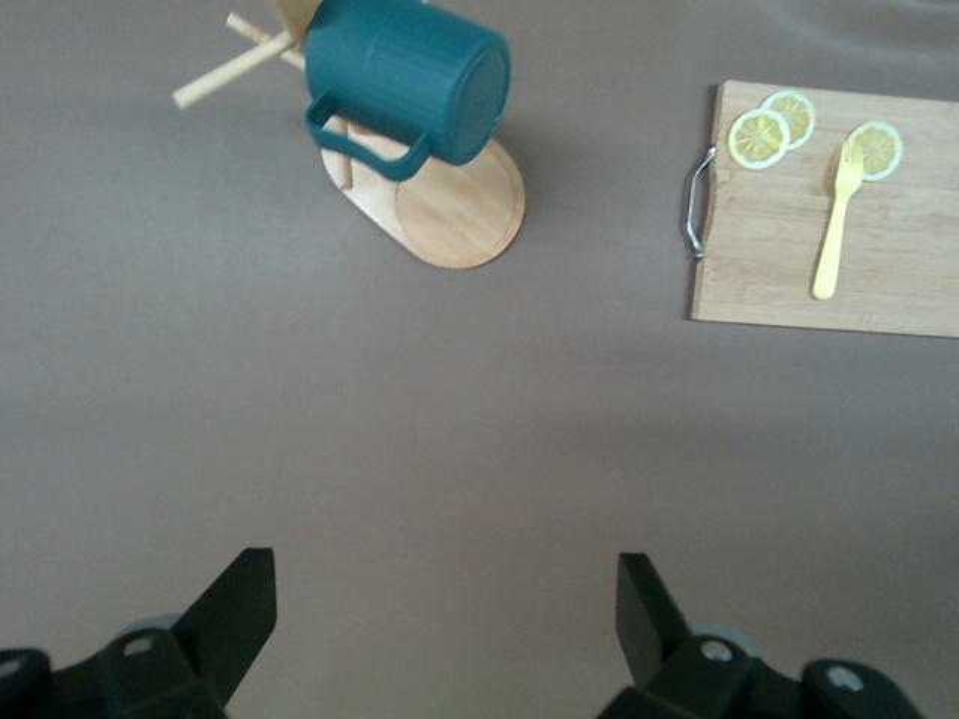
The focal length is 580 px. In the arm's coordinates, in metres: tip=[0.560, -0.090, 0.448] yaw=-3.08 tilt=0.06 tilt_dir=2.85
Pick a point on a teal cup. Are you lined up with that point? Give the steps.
Teal cup: pixel (405, 68)
Going straight down, the gripper lands at: (451, 379)
Gap right in the picture ≈ -0.019 m
Gap up in the picture ≈ 0.208 m
Picture right, in the arm's axes = (cos(yaw), sin(yaw)) = (cos(-3.08), sin(-3.08)) = (-0.998, -0.062)
Picture up, in the arm's axes = (-sin(yaw), cos(yaw)) = (0.062, -0.998)
Move = gap right · picture right + gap up · picture up = -0.019 · (-0.998, -0.062) + 0.208 · (0.062, -0.998) = (0.032, -0.206) m
Goal = tip + move = (0.560, -0.090) + (0.032, -0.206) = (0.592, -0.296) m
Distance to move = √(0.032² + (-0.206)²) = 0.208 m
Lined up (within 0.02 m)? 0.208 ≥ 0.02, so no
